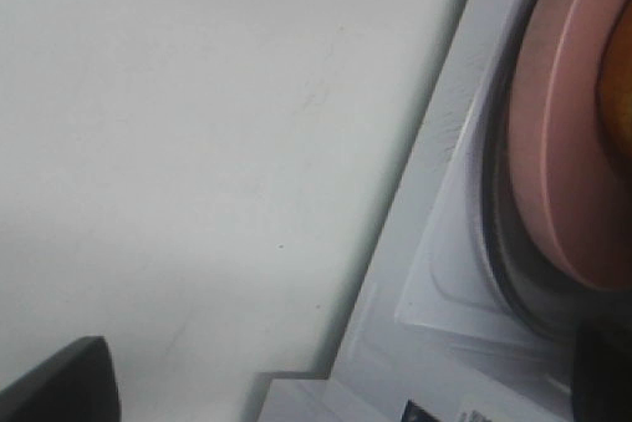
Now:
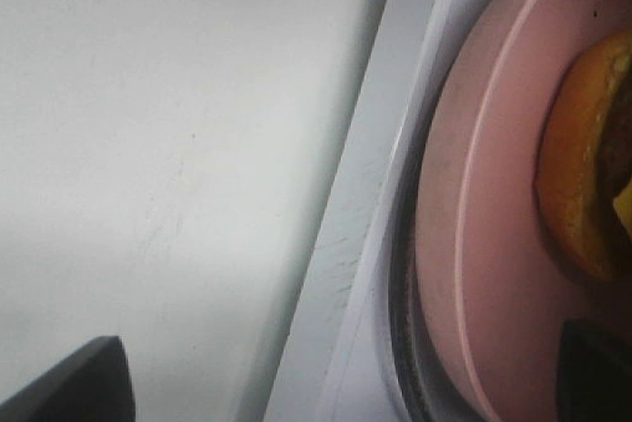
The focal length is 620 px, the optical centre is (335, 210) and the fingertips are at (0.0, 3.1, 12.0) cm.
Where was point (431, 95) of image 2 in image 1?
[526, 3]
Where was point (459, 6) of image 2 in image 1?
out of view
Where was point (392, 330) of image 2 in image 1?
[482, 186]
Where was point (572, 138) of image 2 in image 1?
out of view
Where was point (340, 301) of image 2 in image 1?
[445, 157]
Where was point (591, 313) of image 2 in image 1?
[629, 204]
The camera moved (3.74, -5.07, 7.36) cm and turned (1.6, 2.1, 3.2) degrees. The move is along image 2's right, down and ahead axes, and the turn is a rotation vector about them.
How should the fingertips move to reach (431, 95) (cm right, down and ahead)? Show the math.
Match in image 1: (526, 3)
Lens distortion: small
Without the rotation = (526, 3) rotated by (-1.6, -2.1, -3.2) degrees = (489, 15)
Shift in y = 15 − 95 = -80 px
Pixels from centre = 15 − 210 = -195 px
Depth = (focal length × move down − pixels from centre × move ahead) / shift = (620 × (-5.07) − (-195) × 7.36) / (-80) = (-3143.4 − (-1435.2)) / (-80) = -1708.2 / (-80) = 21.4 cm
Right of the camera = (x − centre x) × depth / focal length = (431 − 335) × 21.4 / 620 = 3.3 cm
Down from the camera = (y − centre y) × depth / focal length = (95 − 210) × 21.4 / 620 = -4.0 cm
From the fingertips = (right, down, depth) − fingertips = (3.3, -4.0, 21.4) − (0.0, 3.1, 12.0) = (3.3, -7.1, 9.4) cm
Would the fingertips close on that exact spot? no
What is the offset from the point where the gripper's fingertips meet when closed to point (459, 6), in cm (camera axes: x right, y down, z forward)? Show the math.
Match in image 1: out of view, so can't triangulate
Estimated depth ≈ 22.8 cm
Right of the camera = (x − centre x) × depth / focal length = (459 − 335) × 22.8 / 620 = 4.6 cm
Down from the camera = (y − centre y) × depth / focal length = (6 − 210) × 22.8 / 620 = -7.5 cm
From the fingertips = (right, down, depth) − fingertips = (4.6, -7.5, 22.8) − (0.0, 3.1, 12.0) = (4.6, -10.6, 10.8) cm
Would the fingertips close on that exact spot? no
